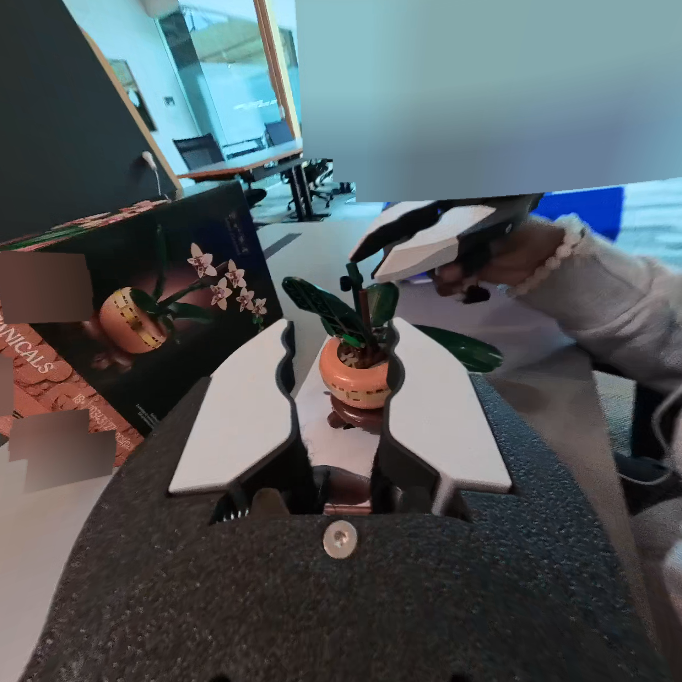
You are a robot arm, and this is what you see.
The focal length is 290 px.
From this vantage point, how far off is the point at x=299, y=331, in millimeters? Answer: It's 405 mm away.
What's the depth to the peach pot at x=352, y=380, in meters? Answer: Its depth is about 0.21 m.
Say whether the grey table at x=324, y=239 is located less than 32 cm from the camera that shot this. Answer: no
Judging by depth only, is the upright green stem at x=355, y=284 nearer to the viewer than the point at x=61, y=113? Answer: yes
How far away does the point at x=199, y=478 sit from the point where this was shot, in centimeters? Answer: 6 cm, roughly.
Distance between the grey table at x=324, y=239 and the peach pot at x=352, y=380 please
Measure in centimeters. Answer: approx 56 cm
